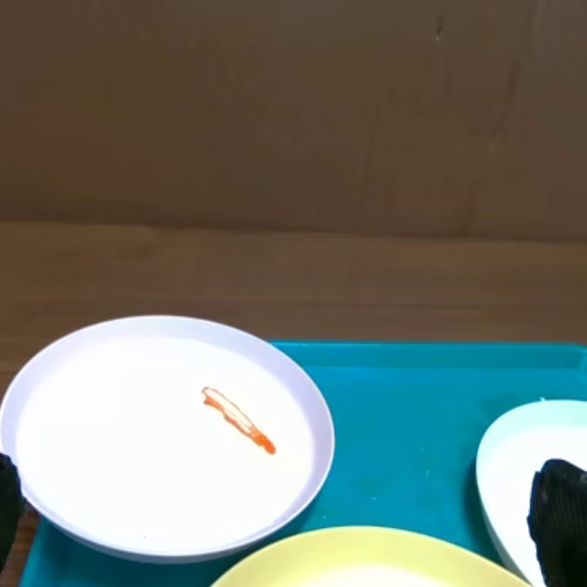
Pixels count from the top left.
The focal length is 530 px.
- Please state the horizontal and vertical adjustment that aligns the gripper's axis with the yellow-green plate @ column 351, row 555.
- Right by 1.4 in / down by 5.7 in.
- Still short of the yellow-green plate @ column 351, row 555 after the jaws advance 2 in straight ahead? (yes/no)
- Yes.
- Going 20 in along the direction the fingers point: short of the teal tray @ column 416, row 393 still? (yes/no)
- No.
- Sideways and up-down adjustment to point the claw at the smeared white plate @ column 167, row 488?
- Left by 2.3 in / down by 5.7 in.
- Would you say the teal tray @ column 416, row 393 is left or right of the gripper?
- Right.
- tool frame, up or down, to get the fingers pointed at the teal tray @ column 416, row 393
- Down.
